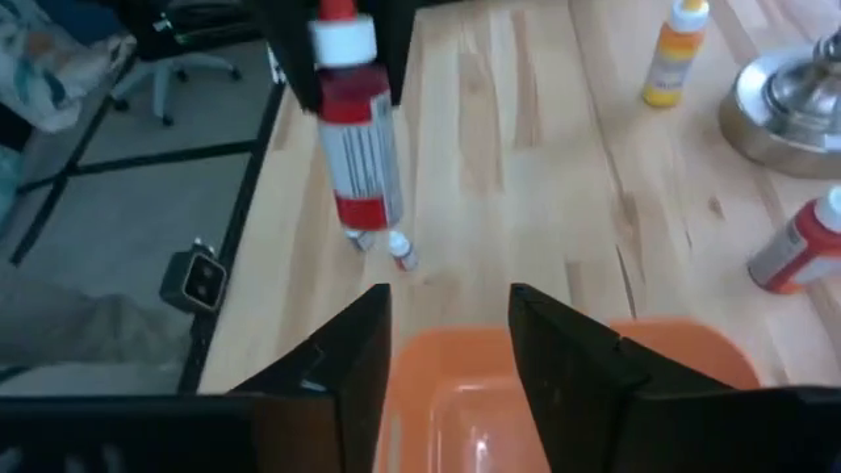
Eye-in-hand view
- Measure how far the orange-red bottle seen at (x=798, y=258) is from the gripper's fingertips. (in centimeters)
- 28.7cm
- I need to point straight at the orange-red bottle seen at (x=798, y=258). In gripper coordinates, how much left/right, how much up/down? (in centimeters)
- right 23.4cm, down 5.5cm
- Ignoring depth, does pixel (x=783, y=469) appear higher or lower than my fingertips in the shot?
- lower
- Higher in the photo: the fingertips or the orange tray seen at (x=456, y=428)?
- the fingertips
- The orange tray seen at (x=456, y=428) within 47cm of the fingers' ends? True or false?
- true
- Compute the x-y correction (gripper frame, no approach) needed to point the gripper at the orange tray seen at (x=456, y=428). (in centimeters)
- right 1.7cm, down 18.4cm
